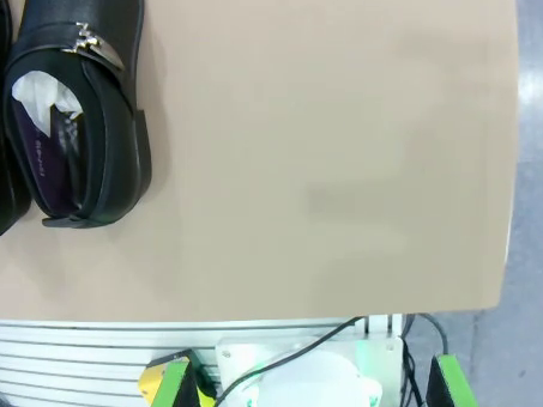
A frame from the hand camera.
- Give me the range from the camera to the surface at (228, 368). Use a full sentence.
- The surface at (228, 368) lies at roughly 54.2 cm from the camera.
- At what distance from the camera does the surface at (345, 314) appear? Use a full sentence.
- Seen from the camera, the surface at (345, 314) lies at a depth of 36.9 cm.
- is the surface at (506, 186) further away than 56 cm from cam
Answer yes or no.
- No
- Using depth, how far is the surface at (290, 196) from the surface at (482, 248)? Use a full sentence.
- The 3D distance between the surface at (290, 196) and the surface at (482, 248) comes to 16.9 cm.
